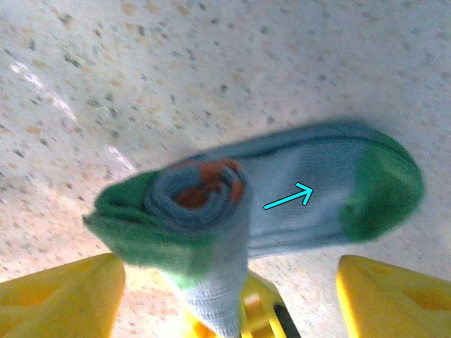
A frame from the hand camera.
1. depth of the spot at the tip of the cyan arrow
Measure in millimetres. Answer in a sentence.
It's roughly 148 mm from the lens.
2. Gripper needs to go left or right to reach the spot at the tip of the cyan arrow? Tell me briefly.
Should be right.
